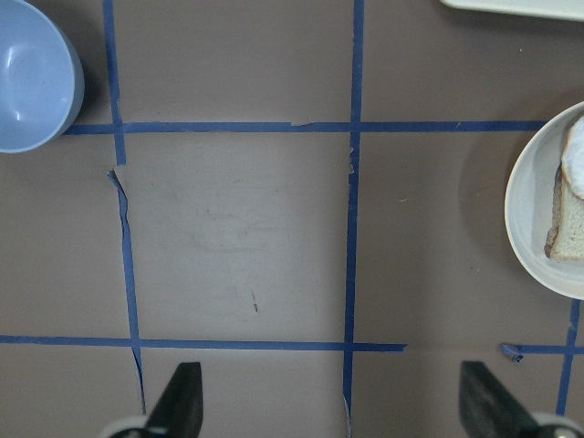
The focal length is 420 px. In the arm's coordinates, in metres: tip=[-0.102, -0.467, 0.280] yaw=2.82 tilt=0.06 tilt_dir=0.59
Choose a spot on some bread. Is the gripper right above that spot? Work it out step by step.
Bread: pixel (564, 242)
Where the gripper would land: (317, 232)
Offset right in the image ≈ 0.243 m
Offset up in the image ≈ -0.010 m
Image right, in the arm's axes = (cos(yaw), sin(yaw)) = (cos(2.82), sin(2.82)) = (-0.949, 0.316)
Image up, in the arm's axes = (-sin(yaw), cos(yaw)) = (-0.316, -0.949)
Move = offset right × image right + offset up × image up = 0.243 × (-0.949, 0.316) + (-0.010) × (-0.316, -0.949) = (-0.227, 0.086) m
Target = tip + move = (-0.102, -0.467) + (-0.227, 0.086) = (-0.329, -0.381) m
Length of the move = √((-0.227)² + 0.086²) = 0.243 m
Lined up (within 0.02 m)? 0.243 ≥ 0.02, so no
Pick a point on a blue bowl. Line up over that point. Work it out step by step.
Blue bowl: pixel (41, 73)
Where the gripper would land: (317, 232)
Offset right in the image ≈ -0.269 m
Offset up in the image ≈ 0.165 m
Image right, in the arm's axes = (cos(yaw), sin(yaw)) = (cos(2.82), sin(2.82)) = (-0.949, 0.316)
Image up, in the arm's axes = (-sin(yaw), cos(yaw)) = (-0.316, -0.949)
Move = offset right × image right + offset up × image up = -0.269 × (-0.949, 0.316) + 0.165 × (-0.316, -0.949) = (0.203, -0.242) m
Target = tip + move = (-0.102, -0.467) + (0.203, -0.242) = (0.101, -0.709) m
Length of the move = √(0.203² + (-0.242)²) = 0.316 m
Lined up before moving (within 0.02 m)? 0.316 ≥ 0.02, so no
